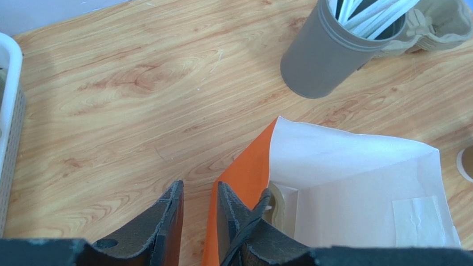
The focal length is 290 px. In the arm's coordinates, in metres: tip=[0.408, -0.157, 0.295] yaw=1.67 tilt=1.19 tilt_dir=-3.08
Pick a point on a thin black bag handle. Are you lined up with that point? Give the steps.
Thin black bag handle: pixel (241, 237)
Spot straight below the gripper: (183, 226)
Gap right in the picture ≈ 0.006 m
Gap up in the picture ≈ -0.025 m
Picture right, in the arm's axes = (cos(yaw), sin(yaw)) = (cos(1.67), sin(1.67)) = (-0.099, 0.995)
Picture up, in the arm's axes = (-sin(yaw), cos(yaw)) = (-0.995, -0.099)
Move = gap right · picture right + gap up · picture up = 0.006 · (-0.099, 0.995) + (-0.025) · (-0.995, -0.099) = (0.024, 0.008) m
Goal = tip + move = (0.408, -0.157) + (0.024, 0.008) = (0.432, -0.149) m
Length of the move = √(0.024² + 0.008²) = 0.025 m
Lined up (within 0.02 m)? 0.025 ≥ 0.02, so no
